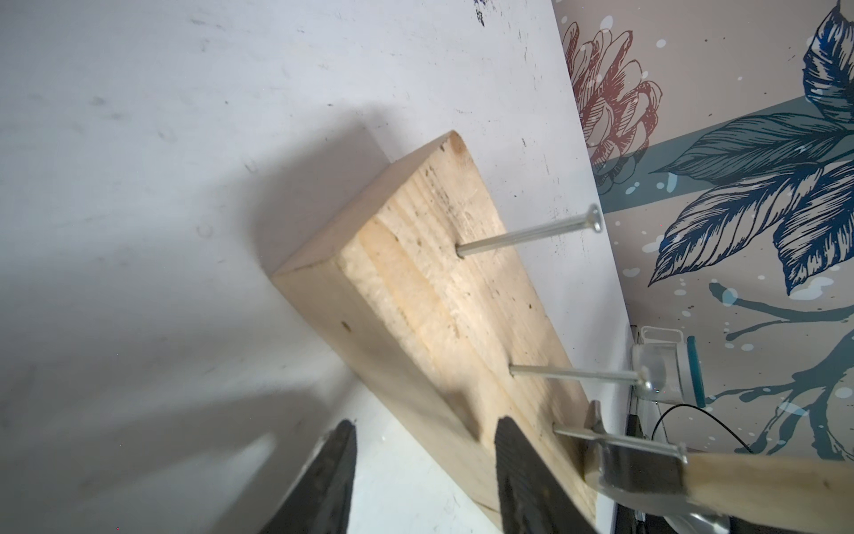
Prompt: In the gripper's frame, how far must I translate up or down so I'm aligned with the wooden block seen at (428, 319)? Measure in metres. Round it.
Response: Go 0.03 metres up.

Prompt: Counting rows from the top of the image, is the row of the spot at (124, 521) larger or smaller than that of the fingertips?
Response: The row number is larger for the spot at (124, 521).

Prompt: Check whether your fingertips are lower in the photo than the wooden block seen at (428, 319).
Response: Yes.

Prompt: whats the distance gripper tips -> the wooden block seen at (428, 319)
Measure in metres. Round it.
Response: About 0.03 metres straight-line.

